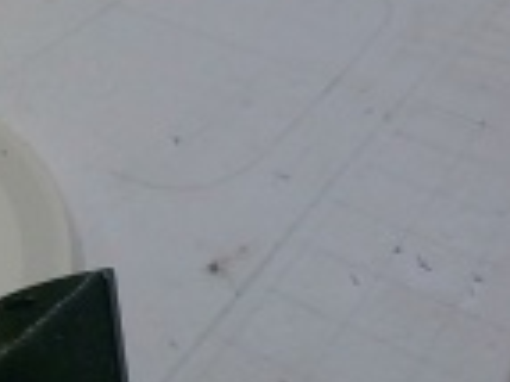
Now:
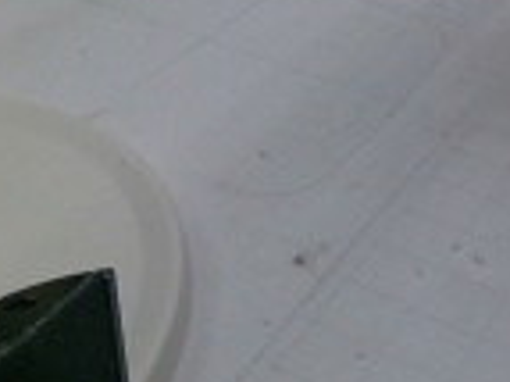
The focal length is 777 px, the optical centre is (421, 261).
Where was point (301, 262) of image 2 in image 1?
[216, 269]
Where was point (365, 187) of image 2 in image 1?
[294, 178]
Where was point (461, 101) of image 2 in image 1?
[407, 77]
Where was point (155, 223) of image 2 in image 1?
[40, 225]
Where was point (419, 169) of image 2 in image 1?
[356, 157]
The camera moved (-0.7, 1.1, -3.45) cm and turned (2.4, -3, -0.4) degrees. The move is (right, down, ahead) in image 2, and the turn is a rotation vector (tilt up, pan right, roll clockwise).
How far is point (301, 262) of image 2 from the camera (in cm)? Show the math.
Same point in image 1: (216, 269)
Lens distortion: small
Without the rotation = (216, 269) rotated by (-2.4, 3, 0.4) degrees = (259, 300)
Parallax in x = 259 − 301 = -42 px
Pixels from centre = 259 − 421 = -162 px
Depth = (focal length × move right − pixels from centre × move ahead) / parallax = (777 × (-0.7) − (-162) × (-3.45)) / (-42) = (-543.9 − 558.9) / (-42) = -1102.8 / (-42) = 26.3 cm
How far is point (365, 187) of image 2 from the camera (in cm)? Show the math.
Same point in image 1: (294, 178)
Lens distortion: small
Without the rotation = (294, 178) rotated by (-2.4, 3, 0.4) degrees = (336, 211)
Parallax in x = 336 − 365 = -29 px
Pixels from centre = 336 − 421 = -85 px
Depth = (focal length × move right − pixels from centre × move ahead) / parallax = (777 × (-0.7) − (-85) × (-3.45)) / (-29) = (-543.9 − 293.25) / (-29) = -837.15 / (-29) = 28.9 cm
